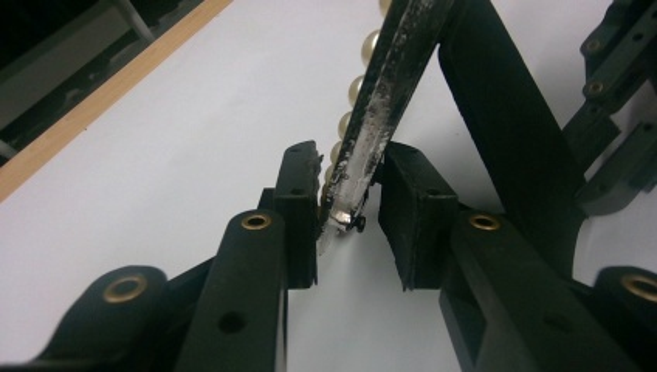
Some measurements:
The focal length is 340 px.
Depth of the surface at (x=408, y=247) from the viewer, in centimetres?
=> 8.8
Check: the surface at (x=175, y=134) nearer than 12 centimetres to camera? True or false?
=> False
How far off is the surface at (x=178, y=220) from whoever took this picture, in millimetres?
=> 224
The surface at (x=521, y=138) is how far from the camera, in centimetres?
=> 12.2
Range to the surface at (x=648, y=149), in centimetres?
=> 12.9
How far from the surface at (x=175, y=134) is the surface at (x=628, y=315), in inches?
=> 11.7
